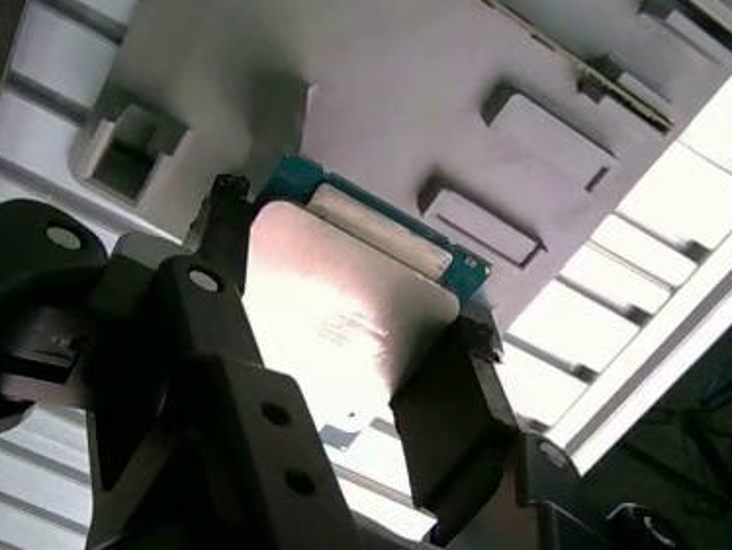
is the surface at 0,337 closer than 8 centimeters to the camera nope
What's the depth of the surface at 202,278 in this frame? (Unit: centimeters) Just the number. 10.9
Which is further into the scene, the surface at 231,181 or the surface at 580,320? surface at 580,320
I need to know: is the surface at 177,545 over 5 centimeters from the camera? yep
In the actual world, the surface at 202,278 is how far from the surface at 394,474? (Unit: centimeters) Just the number. 34.9
Need depth of the surface at 100,271 from the camera. (Unit: centimeters) Just the number. 10.4
Estimate the distance from the camera to the surface at 394,474. (Unit: centimeters) Just the number. 43.7
